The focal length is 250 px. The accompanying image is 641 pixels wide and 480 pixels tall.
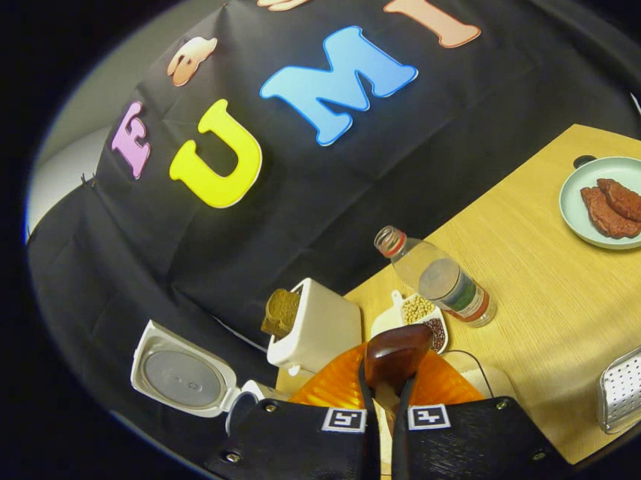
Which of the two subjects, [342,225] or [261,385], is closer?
[261,385]

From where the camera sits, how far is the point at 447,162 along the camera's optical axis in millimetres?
492

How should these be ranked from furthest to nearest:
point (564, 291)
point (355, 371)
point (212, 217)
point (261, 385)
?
point (212, 217), point (261, 385), point (564, 291), point (355, 371)

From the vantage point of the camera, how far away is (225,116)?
0.550 m

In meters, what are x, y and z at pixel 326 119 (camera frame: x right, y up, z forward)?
(-0.003, 0.322, 0.511)

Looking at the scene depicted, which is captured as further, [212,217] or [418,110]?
[212,217]

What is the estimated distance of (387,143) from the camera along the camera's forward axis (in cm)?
50.6

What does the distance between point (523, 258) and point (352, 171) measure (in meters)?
0.432

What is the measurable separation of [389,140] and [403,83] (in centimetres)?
17.0

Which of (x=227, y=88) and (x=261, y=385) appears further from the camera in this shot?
(x=227, y=88)

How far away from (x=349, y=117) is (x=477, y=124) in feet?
1.012

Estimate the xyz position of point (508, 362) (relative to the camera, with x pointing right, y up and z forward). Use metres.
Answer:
(0.208, -0.170, 0.185)

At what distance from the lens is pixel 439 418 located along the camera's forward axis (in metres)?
0.052

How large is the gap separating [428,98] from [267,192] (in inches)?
19.11

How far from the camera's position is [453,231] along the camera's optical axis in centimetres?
44.7

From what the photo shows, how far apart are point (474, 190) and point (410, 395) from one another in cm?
59.6

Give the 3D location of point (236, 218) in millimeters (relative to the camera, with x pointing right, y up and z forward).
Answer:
(-252, 70, 689)

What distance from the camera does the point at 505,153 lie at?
0.432 metres

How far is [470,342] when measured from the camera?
0.254 metres

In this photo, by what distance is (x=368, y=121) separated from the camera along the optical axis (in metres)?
0.492

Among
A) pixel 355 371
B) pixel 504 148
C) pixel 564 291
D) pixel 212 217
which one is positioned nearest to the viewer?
pixel 355 371

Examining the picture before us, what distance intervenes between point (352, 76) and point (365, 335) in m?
0.654

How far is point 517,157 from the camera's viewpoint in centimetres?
42.9
